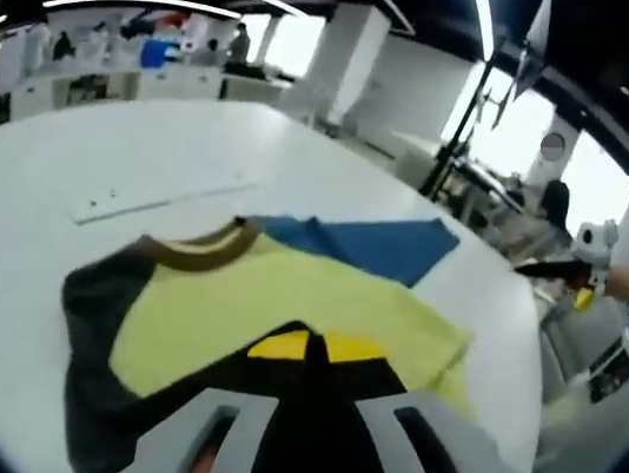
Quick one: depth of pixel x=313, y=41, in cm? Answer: 376.0 cm
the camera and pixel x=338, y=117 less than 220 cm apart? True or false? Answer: False
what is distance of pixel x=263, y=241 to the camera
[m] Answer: 0.263 m
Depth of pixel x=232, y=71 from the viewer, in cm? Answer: 212.5 cm
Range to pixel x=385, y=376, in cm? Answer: 7.6 cm
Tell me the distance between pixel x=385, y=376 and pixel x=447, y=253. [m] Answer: 0.411 m
